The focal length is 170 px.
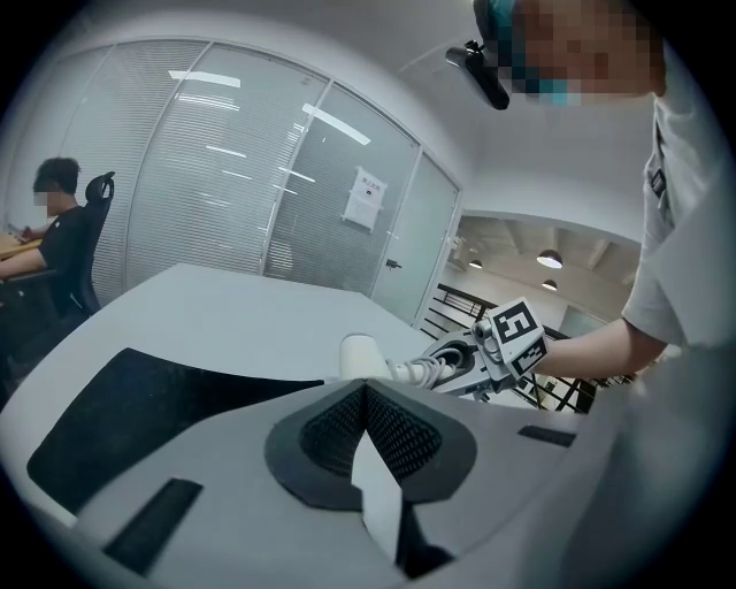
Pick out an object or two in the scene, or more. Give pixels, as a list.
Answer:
- person (58, 229)
- bag (151, 403)
- dryer (361, 354)

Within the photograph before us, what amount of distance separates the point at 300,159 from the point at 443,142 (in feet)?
5.949

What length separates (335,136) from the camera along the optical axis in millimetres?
1084

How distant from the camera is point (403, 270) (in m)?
1.970

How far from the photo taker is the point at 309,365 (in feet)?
1.044

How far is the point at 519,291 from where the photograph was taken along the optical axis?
3.043m

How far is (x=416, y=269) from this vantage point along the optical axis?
82.74 inches

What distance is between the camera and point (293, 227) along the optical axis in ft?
3.902

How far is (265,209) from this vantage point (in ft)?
3.408

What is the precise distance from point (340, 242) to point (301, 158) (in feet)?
2.378

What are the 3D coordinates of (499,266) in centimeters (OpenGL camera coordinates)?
(294.2, 64.9, -334.6)

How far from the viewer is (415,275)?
212.2cm

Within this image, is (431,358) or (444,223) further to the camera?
(444,223)

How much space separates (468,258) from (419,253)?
255.1cm

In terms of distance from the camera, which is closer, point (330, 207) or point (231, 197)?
point (231, 197)

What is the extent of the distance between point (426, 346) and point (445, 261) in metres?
2.034

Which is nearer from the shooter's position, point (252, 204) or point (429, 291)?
point (252, 204)

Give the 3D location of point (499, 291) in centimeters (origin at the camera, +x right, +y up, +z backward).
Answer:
(292.8, 8.1, -335.7)
